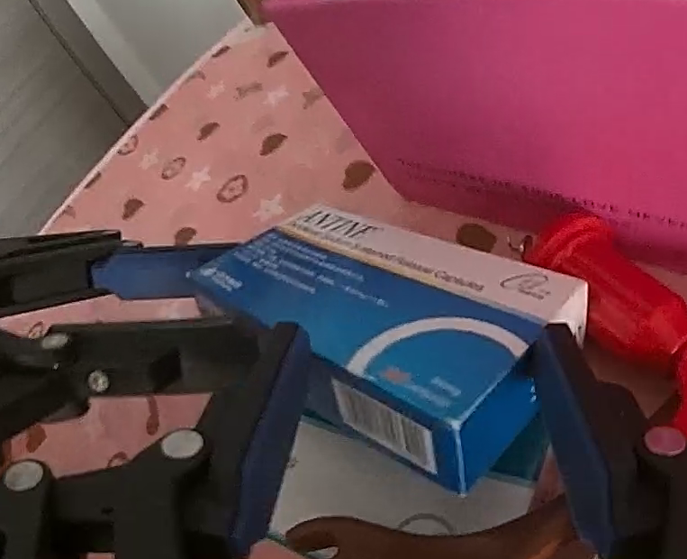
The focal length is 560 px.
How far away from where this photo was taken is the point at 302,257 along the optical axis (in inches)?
6.66

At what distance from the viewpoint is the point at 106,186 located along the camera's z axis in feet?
1.312

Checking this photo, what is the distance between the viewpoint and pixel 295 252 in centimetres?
17.2

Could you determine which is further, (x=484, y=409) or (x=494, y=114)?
(x=494, y=114)

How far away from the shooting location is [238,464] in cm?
8.0

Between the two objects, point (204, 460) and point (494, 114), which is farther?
point (494, 114)

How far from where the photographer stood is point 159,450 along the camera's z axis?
0.268ft

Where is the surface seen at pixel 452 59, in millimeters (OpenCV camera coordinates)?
(28, -58, 137)

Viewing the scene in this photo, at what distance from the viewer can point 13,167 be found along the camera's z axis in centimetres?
121.0

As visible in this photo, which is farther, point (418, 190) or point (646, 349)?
point (418, 190)

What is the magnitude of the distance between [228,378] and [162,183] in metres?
0.261

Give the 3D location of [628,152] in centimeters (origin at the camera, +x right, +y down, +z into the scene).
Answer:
(7.2, -3.1, 12.4)

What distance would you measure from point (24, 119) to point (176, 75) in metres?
0.419

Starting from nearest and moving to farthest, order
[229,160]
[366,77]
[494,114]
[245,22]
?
1. [494,114]
2. [366,77]
3. [229,160]
4. [245,22]

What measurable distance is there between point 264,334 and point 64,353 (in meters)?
0.051

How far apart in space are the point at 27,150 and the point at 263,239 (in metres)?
1.332

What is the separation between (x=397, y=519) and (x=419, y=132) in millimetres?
123

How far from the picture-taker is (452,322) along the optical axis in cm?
12.7

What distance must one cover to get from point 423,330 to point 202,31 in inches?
39.96

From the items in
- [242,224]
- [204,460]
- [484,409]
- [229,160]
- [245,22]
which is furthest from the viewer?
[245,22]

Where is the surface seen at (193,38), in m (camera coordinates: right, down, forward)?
(-0.318, -0.474, 1.021)

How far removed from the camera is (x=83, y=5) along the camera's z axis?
116.4 centimetres

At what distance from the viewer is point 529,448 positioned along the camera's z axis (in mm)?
138
